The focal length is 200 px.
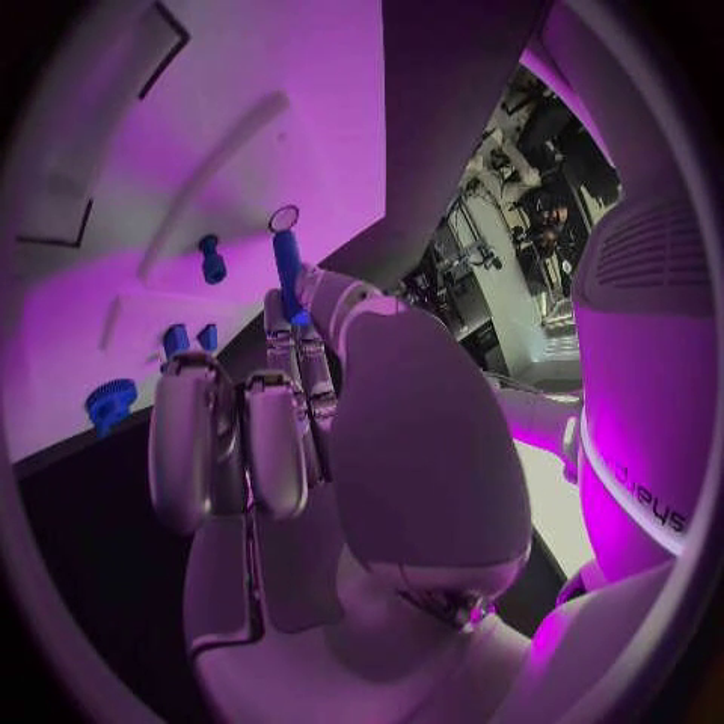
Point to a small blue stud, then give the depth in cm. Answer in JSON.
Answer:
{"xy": [211, 258], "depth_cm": 8.8}

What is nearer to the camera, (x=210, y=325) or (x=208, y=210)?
(x=208, y=210)

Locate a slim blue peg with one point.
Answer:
(287, 258)

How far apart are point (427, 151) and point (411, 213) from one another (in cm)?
10.7

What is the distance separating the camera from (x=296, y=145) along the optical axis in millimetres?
78

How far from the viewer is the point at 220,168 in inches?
2.42

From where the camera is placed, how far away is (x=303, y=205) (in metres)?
0.123

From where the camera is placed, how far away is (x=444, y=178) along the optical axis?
19.1 centimetres

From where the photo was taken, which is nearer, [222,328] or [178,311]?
[178,311]

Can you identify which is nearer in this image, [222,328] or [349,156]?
[349,156]

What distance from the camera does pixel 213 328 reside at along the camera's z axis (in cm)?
16.4

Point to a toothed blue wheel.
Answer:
(110,404)

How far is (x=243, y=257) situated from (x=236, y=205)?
0.146 feet

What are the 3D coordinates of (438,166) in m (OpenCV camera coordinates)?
(0.085, -0.163, 0.164)

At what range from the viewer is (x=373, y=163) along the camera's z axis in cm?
12.3

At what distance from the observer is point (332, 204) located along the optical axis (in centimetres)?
14.2

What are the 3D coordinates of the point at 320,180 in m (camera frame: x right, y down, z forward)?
(-0.024, -0.095, 0.111)

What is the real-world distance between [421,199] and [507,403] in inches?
15.25

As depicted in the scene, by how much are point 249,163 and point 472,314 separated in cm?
149.8

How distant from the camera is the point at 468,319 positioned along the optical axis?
4.182 feet
